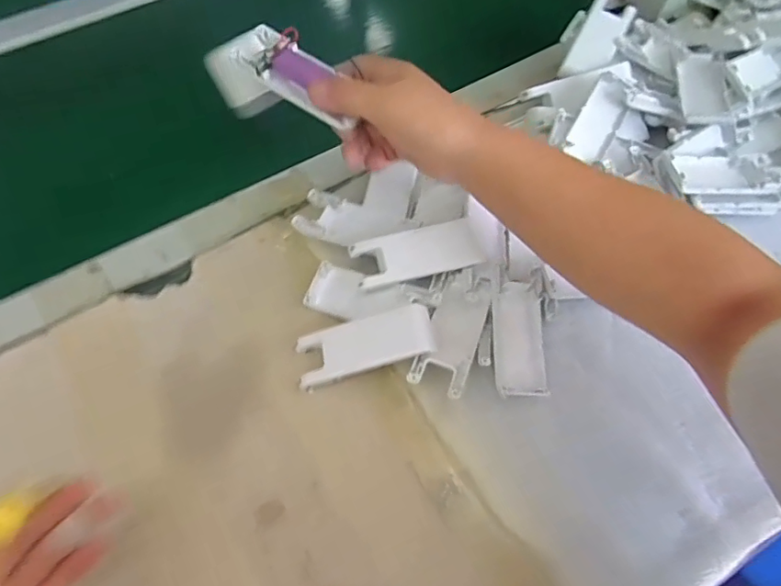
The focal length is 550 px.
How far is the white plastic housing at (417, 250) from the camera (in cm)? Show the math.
Opposite edges: (361, 285), (485, 255)
Physical size ≈ 9.8 cm
Apparent size = √((485 - 361)² + (285 - 255)²) = 128 px
Distance = focal length × physical size / apparent size = 550 × 9.8 / 128 = 42.1 cm
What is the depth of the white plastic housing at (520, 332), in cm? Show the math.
Opposite edges: (512, 281), (522, 395)
Physical size ≈ 8.6 cm
Apparent size = √((522 - 512)² + (395 - 281)²) = 114 px
Distance = focal length × physical size / apparent size = 550 × 8.6 / 114 = 41.5 cm
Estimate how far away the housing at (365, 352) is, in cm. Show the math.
Opposite edges: (301, 377), (434, 337)
Physical size ≈ 10.2 cm
Apparent size = √((434 - 301)² + (377 - 337)²) = 139 px
Distance = focal length × physical size / apparent size = 550 × 10.2 / 139 = 40.4 cm
